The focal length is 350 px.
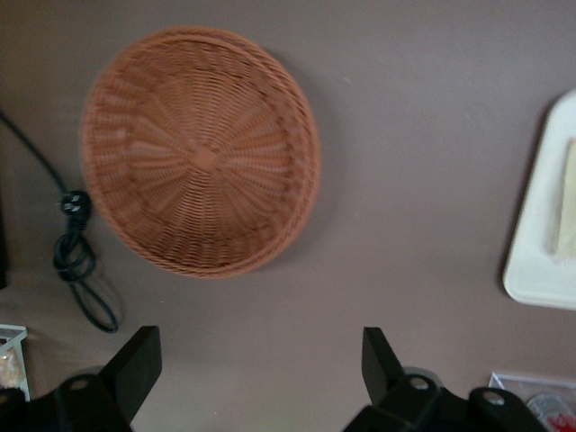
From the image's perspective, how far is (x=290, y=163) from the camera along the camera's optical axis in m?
0.434

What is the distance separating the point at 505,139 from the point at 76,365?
2.385ft

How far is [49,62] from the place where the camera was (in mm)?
453

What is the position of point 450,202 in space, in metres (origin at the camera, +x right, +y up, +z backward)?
(0.205, 0.024, -0.445)

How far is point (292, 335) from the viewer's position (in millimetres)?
522

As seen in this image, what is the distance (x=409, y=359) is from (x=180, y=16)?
0.555 metres

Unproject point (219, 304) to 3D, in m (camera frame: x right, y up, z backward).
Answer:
(-0.107, -0.125, -0.521)

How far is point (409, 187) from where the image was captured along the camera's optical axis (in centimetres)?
44.6

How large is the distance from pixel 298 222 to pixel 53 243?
38.5cm

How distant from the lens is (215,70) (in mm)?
421

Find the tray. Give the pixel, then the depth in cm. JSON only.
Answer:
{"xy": [540, 242], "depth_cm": 44.2}

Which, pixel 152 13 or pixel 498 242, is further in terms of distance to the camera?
pixel 498 242

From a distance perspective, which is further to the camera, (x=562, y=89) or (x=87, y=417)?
(x=562, y=89)

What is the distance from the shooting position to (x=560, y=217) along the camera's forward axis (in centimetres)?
43.1

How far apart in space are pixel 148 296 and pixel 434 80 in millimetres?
493

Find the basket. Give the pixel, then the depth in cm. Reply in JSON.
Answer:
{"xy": [200, 148], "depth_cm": 44.6}

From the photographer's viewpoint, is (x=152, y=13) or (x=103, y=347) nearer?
(x=152, y=13)

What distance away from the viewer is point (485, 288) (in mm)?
470

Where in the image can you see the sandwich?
(565, 211)

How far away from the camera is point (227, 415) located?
0.576 metres
